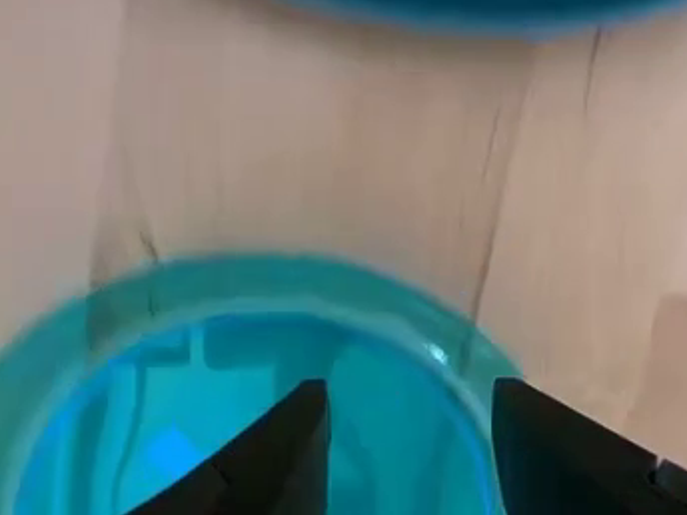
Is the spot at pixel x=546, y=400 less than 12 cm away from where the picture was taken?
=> Yes.
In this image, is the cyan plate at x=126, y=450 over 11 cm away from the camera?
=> Yes.
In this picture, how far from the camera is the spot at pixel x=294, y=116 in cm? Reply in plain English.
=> Looks like 14.7 cm.
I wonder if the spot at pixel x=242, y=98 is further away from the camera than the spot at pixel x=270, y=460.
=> Yes.
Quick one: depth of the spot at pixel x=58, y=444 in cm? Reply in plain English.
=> 15.4 cm, roughly.
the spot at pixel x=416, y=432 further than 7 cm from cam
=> Yes.
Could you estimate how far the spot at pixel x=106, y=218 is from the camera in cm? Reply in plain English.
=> Looks like 14.7 cm.
